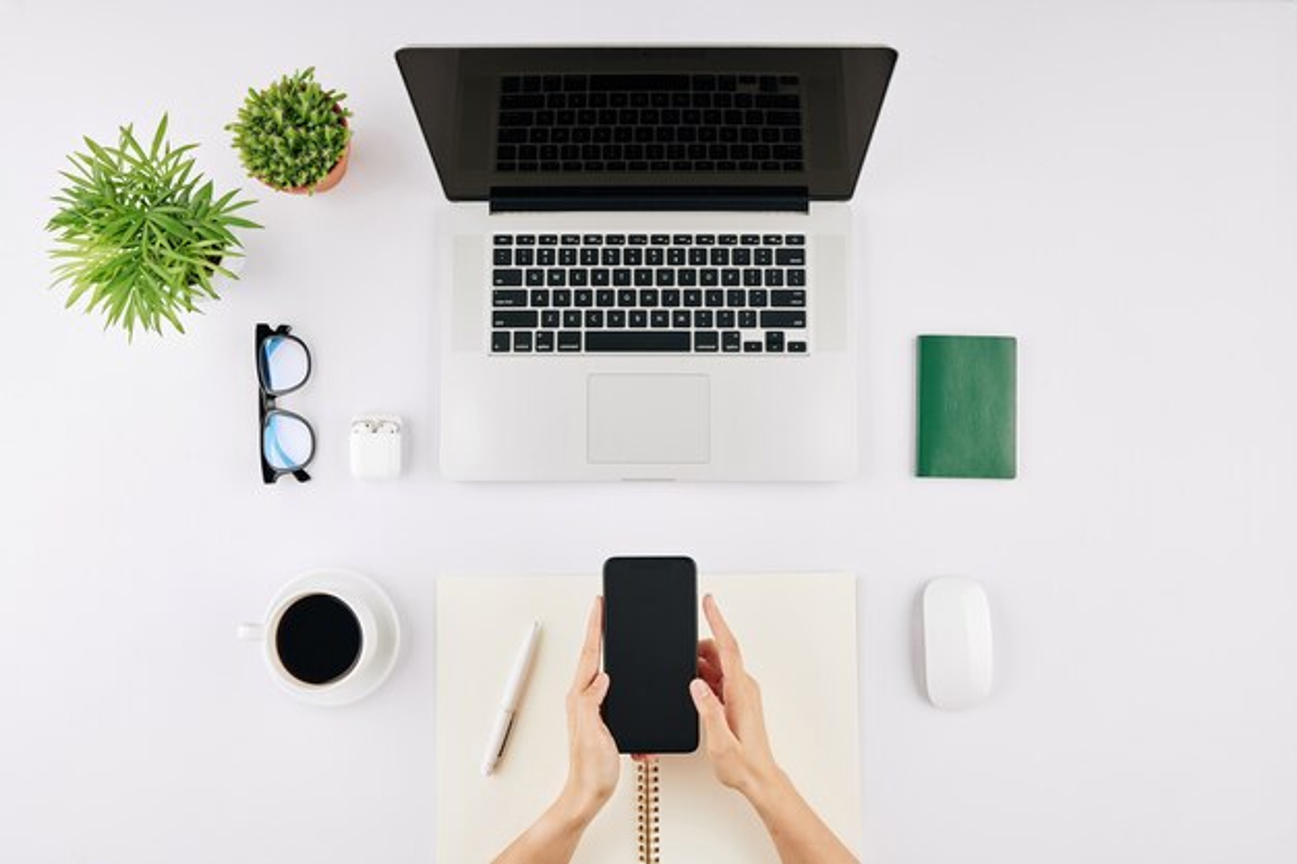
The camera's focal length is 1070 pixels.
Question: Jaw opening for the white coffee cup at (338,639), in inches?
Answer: Just about 4.3 inches.

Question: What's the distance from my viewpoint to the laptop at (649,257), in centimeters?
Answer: Maybe 91.7 centimeters.

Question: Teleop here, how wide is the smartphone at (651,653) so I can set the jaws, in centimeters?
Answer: About 7.3 centimeters across.

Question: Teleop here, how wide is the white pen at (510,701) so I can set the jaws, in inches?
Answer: My estimate is 0.5 inches.

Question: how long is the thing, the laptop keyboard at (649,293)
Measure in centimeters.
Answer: That's around 26.4 centimeters.

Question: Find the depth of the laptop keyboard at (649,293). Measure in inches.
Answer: 36.0 inches, roughly.

